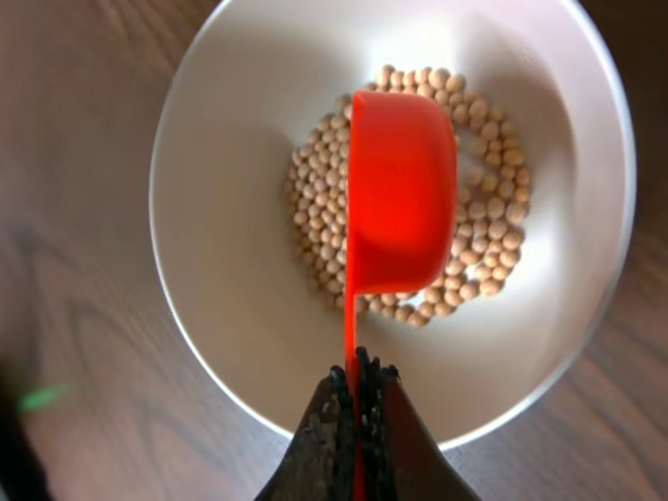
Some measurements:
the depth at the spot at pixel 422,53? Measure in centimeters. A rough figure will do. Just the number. 18
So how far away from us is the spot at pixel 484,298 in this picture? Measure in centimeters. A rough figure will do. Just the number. 18
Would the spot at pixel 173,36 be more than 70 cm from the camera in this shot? Nope.
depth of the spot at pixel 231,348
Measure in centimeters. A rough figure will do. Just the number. 18
